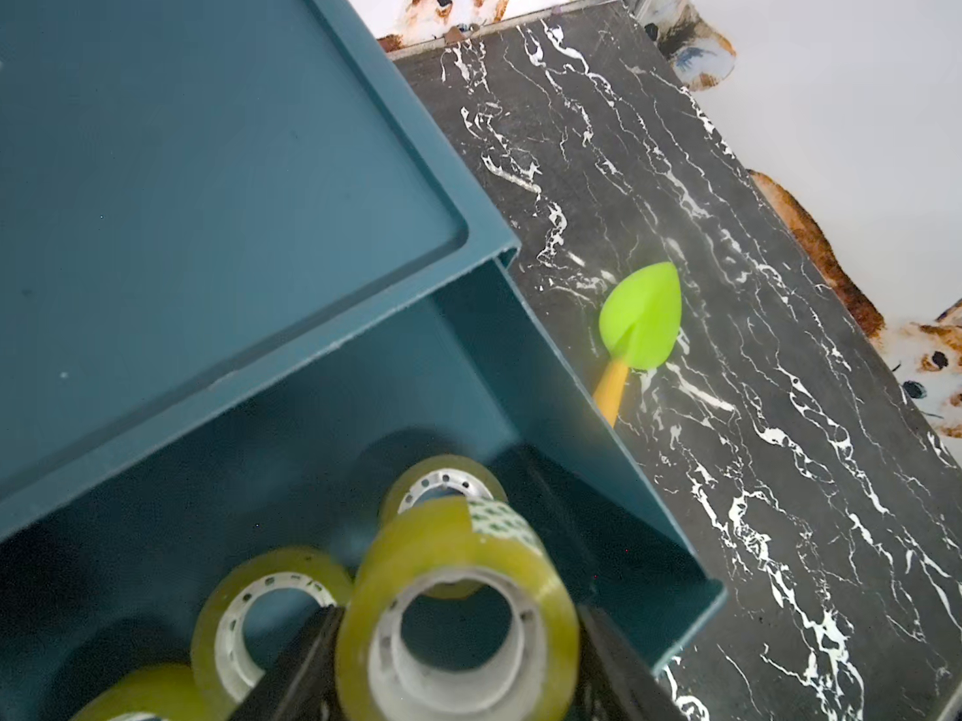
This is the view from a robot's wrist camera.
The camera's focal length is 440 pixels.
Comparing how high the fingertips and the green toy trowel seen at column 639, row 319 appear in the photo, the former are lower.
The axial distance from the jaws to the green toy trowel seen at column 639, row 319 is 0.309 m.
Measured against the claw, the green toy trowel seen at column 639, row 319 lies right.
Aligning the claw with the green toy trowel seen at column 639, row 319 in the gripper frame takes 0.157 m to the right and 0.041 m down.
